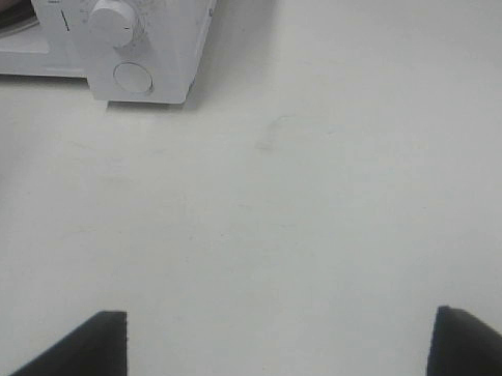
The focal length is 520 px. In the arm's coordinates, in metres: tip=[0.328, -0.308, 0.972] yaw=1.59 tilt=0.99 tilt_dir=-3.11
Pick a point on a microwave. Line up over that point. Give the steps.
Microwave: pixel (139, 36)
Where the gripper would land: below the image
Gap right in the image: about -0.120 m
Gap up in the image: about 0.353 m
Image right, in the arm's axes = (cos(yaw), sin(yaw)) = (cos(1.59), sin(1.59)) = (-0.019, 1.000)
Image up, in the arm's axes = (-sin(yaw), cos(yaw)) = (-1.000, -0.019)
Move = gap right * image right + gap up * image up = -0.120 * (-0.019, 1.000) + 0.353 * (-1.000, -0.019) = (-0.351, -0.127) m
New position = tip + move = (0.328, -0.308) + (-0.351, -0.127) = (-0.023, -0.435) m
Length of the move = sqrt((-0.351)^2 + (-0.127)^2) = 0.373 m
Lined up already (within 0.02 m)? 0.373 >= 0.02, so no
